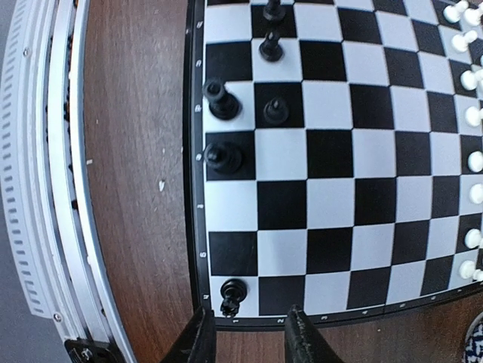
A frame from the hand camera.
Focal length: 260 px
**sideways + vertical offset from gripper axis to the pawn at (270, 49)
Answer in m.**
right by 0.014 m, up by 0.103 m

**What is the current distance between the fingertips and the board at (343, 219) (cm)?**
9.3 cm

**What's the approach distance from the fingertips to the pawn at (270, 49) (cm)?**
10.5 cm

